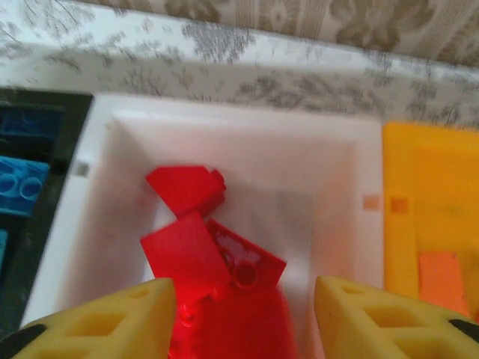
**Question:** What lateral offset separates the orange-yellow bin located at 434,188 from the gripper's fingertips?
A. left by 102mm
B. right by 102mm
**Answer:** B

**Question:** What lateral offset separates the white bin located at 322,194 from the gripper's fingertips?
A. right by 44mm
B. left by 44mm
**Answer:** A

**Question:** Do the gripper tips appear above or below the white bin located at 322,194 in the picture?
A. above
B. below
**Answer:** B

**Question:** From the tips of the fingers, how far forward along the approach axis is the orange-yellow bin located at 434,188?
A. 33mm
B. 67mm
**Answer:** B

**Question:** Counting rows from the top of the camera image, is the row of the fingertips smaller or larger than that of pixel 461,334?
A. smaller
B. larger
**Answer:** A

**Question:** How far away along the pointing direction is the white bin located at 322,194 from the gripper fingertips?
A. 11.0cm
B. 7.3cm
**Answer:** B

